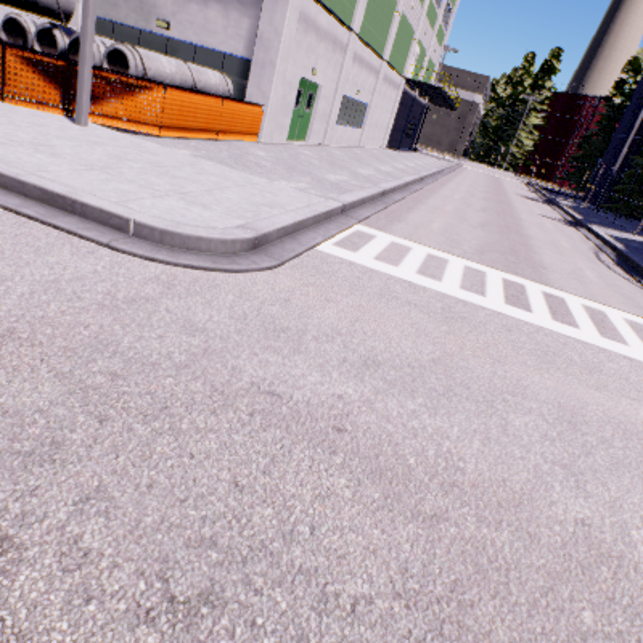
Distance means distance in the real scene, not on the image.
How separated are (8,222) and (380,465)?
184 inches

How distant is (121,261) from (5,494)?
332cm

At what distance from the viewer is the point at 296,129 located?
22.7 metres

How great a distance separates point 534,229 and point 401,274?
12.4m

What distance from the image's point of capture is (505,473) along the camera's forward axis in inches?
139

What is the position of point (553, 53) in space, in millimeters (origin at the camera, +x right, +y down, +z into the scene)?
(32046, -36806, 73008)

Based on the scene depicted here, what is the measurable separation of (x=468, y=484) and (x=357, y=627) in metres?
1.43

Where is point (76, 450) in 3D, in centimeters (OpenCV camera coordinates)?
(-128, 68, 265)

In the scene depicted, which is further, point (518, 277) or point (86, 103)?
point (86, 103)

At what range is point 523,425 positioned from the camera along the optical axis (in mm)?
4269

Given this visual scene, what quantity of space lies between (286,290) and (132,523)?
12.1ft

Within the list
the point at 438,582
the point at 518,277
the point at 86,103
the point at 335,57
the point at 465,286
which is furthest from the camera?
the point at 335,57

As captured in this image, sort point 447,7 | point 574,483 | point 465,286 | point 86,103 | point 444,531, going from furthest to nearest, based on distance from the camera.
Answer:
point 447,7, point 86,103, point 465,286, point 574,483, point 444,531

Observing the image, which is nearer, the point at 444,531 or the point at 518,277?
the point at 444,531

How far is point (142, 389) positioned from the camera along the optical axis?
3305mm

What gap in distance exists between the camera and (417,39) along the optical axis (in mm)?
38377

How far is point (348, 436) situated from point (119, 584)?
1.74m

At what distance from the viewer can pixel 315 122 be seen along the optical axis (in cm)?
2427

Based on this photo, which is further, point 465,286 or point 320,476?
point 465,286

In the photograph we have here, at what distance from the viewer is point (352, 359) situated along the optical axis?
4.57m

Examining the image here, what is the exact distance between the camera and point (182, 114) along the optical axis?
45.1ft

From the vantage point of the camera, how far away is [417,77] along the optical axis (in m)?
45.1

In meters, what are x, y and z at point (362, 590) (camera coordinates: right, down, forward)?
(0.19, 1.24, 2.32)
